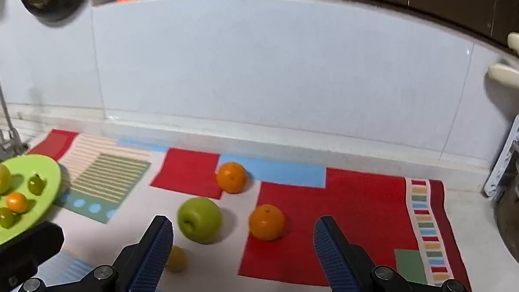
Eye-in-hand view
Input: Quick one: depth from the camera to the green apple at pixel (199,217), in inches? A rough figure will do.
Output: 10 in.
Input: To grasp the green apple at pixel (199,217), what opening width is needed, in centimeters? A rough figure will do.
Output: 5 cm.
